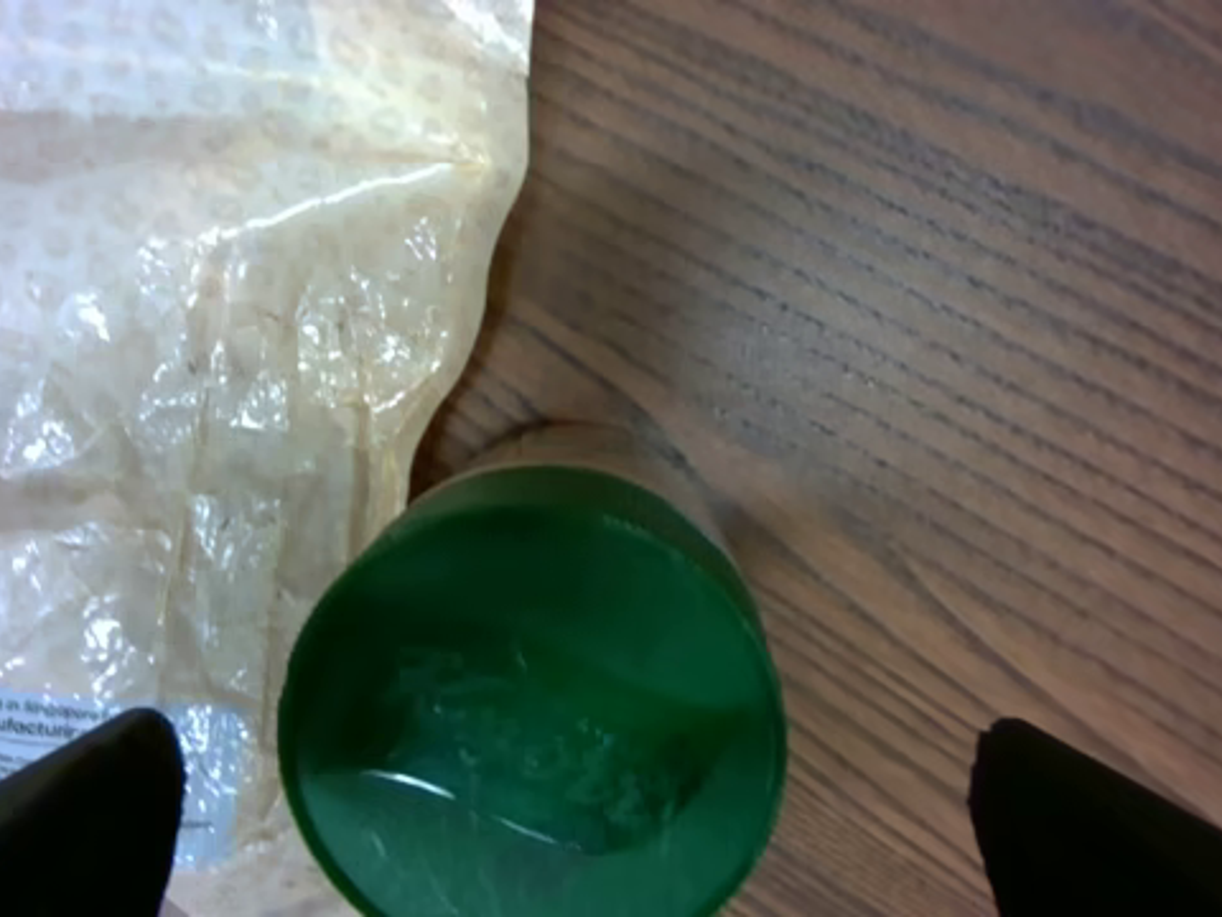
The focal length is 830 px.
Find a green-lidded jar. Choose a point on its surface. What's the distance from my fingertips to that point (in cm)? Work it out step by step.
Where the fingertips would meet: at (594, 758), depth ≈ 9.5 cm
Green-lidded jar: at (533, 709), depth ≈ 10.2 cm
Forward = object depth - fingertip depth = 10.2 - 9.5 = 0.7 cm
Right of the fingertips ≈ -0.8 cm
Down from the fingertips ≈ -0.3 cm
Straight-line distance = sqrt(forward^2 + right^2 + down^2) = sqrt(0.7^2 + (-0.8)^2 + (-0.3)^2) = 1.1 cm
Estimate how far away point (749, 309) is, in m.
0.179
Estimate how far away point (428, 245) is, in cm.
16.1
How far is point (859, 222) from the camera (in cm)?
17.5
